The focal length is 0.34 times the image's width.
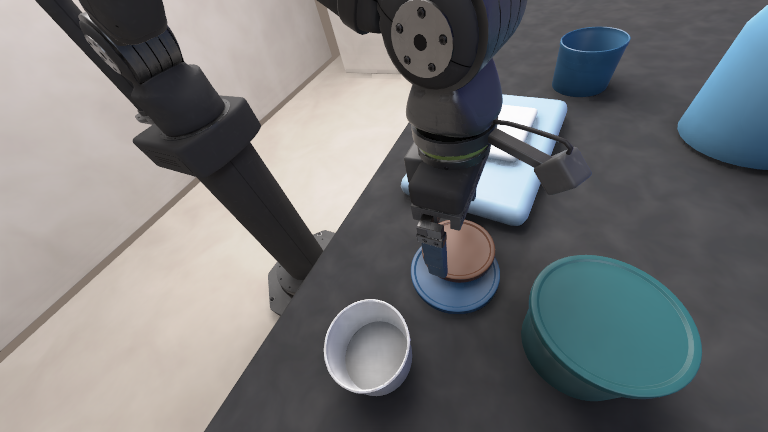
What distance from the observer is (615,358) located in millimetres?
213

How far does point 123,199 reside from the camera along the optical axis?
171.3cm

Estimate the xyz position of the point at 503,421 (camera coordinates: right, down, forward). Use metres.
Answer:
(0.116, 0.199, 0.272)

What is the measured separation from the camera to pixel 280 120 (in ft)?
7.77

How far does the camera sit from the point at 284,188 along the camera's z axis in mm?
1794

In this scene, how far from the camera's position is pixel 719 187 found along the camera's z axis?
0.38m

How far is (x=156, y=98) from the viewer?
1.865 ft

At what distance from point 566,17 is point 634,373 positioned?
951mm

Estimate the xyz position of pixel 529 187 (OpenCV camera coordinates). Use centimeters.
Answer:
(20.7, -4.1, 40.1)

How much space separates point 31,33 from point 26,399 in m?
1.63

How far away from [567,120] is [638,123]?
0.347ft

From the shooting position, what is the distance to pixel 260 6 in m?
2.19

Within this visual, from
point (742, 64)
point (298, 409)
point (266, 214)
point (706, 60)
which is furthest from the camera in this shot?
point (266, 214)

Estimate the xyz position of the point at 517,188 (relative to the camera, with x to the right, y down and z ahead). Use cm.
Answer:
(19.1, -3.9, 40.2)

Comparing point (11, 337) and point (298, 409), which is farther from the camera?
point (11, 337)

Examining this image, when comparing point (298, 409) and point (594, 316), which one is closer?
point (594, 316)

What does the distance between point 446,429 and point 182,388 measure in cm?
130.9

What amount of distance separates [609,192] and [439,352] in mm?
337

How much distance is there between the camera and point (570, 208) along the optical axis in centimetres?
40.5

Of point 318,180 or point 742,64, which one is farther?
point 318,180

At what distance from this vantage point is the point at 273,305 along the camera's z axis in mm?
1232

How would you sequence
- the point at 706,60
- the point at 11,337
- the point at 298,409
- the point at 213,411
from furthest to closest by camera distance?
the point at 11,337 > the point at 213,411 > the point at 706,60 > the point at 298,409

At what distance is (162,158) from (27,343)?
1.67 meters
